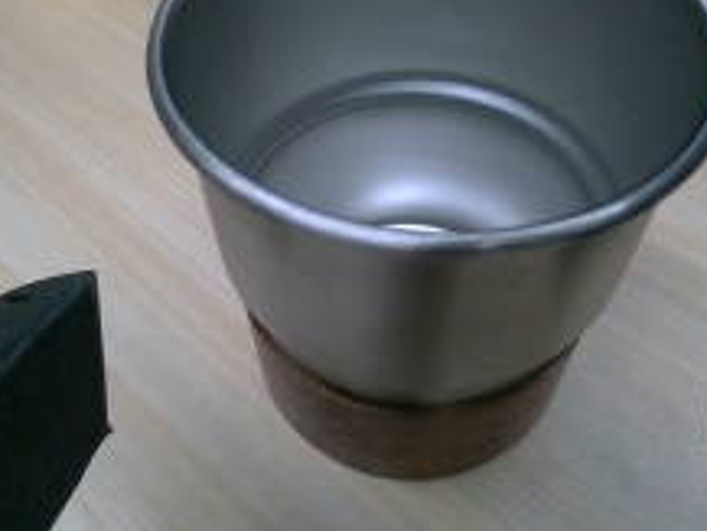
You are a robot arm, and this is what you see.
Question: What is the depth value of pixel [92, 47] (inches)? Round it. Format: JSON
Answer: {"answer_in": 9}

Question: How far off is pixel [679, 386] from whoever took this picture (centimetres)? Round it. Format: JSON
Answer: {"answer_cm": 16}

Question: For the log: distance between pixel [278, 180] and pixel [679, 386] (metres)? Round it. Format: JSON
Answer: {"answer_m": 0.10}

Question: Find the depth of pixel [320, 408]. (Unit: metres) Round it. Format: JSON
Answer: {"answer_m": 0.13}

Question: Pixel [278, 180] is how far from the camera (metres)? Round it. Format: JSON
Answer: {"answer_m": 0.15}

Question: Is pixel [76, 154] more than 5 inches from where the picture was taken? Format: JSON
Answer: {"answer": true}

